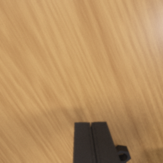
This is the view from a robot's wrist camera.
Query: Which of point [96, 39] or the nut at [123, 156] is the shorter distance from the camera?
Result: point [96, 39]
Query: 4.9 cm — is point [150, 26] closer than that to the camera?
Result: No.
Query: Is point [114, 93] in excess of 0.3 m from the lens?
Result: No.
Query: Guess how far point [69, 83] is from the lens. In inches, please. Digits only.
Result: 4.6
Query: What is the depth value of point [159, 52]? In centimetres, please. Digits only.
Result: 11.1
